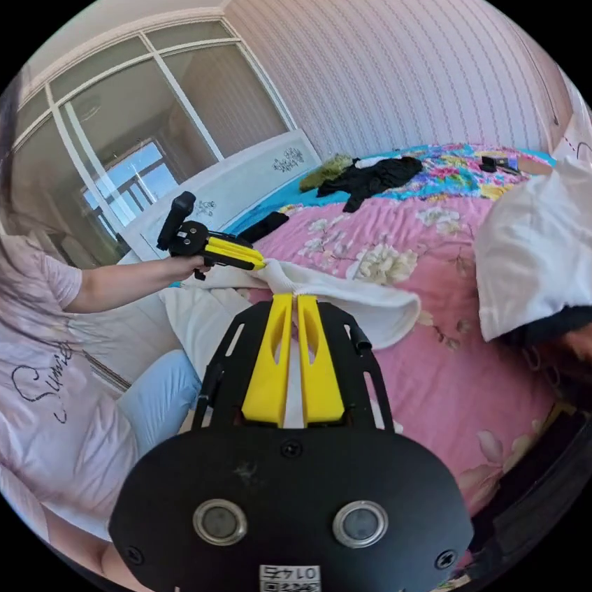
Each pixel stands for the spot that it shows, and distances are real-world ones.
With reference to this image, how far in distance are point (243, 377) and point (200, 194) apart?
58.63 inches

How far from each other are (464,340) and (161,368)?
738 millimetres

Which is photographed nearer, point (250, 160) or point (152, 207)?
point (152, 207)

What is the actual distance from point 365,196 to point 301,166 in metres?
1.218

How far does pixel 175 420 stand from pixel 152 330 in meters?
1.184

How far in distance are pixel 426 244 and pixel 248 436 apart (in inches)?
19.03

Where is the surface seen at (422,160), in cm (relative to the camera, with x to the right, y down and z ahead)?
(69.6, -74.2, 79.3)

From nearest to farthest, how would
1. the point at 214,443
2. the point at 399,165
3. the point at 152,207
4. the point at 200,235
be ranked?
1. the point at 214,443
2. the point at 200,235
3. the point at 399,165
4. the point at 152,207

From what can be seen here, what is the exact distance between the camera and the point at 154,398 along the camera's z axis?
1.336 ft

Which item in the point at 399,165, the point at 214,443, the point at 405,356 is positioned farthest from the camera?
the point at 399,165

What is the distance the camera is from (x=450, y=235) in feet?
1.172

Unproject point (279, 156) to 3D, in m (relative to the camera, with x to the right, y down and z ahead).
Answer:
(-0.138, -1.213, 1.466)

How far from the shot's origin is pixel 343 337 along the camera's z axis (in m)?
0.087

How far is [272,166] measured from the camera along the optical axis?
1450 millimetres

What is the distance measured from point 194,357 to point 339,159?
1.388 m

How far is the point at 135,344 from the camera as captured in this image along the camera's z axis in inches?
48.03

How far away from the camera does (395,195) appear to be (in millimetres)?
632

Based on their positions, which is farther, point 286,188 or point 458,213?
point 286,188

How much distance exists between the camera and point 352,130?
130.8cm

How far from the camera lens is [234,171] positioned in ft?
4.231

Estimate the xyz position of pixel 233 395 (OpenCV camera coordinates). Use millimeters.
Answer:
(-23, 36, 63)

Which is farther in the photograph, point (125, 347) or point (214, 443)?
point (125, 347)

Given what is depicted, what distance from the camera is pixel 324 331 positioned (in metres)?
0.091
